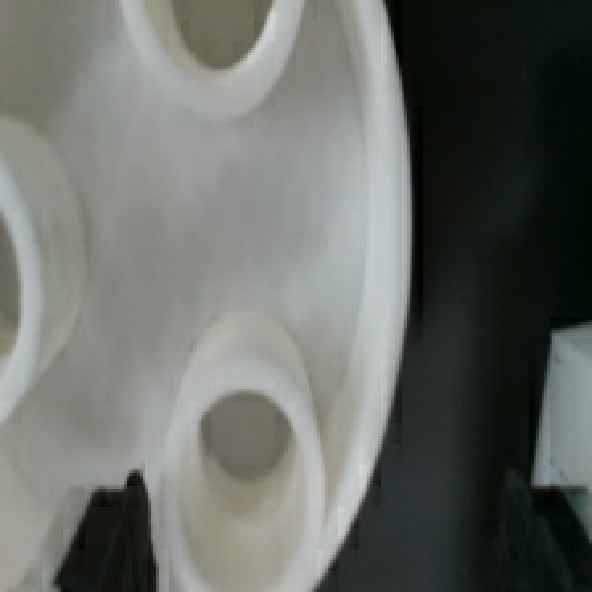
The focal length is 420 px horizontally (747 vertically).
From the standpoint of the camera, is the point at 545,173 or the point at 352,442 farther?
the point at 545,173

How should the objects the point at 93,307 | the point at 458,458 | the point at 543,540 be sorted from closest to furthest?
1. the point at 543,540
2. the point at 93,307
3. the point at 458,458

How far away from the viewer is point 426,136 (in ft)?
0.35

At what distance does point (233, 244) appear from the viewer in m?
0.10

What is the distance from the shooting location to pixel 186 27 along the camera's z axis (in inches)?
3.64

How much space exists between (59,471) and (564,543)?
0.11 meters

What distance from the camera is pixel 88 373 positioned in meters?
0.10

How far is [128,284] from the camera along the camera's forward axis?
0.10 meters

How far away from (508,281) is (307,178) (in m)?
0.06

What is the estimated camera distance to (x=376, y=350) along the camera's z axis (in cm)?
8.3

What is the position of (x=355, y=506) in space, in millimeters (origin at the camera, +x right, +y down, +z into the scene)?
(11, 24, 83)

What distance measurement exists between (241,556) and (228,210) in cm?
4.4

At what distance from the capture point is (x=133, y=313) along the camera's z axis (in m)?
0.10

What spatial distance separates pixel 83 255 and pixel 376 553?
89 mm

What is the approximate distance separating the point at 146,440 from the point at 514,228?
10.0 centimetres

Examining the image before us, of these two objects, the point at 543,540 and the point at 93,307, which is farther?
the point at 93,307

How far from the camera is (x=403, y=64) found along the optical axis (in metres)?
0.10

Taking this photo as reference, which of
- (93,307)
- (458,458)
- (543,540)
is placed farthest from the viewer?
(458,458)

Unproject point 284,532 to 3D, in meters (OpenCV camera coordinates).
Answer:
(-0.004, 0.029, 0.091)

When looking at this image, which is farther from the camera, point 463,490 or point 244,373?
point 463,490

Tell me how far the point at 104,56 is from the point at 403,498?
0.325 ft

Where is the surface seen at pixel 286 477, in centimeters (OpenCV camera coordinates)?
(-0.3, 2.5, 10.0)

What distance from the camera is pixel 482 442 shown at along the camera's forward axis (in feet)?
0.39
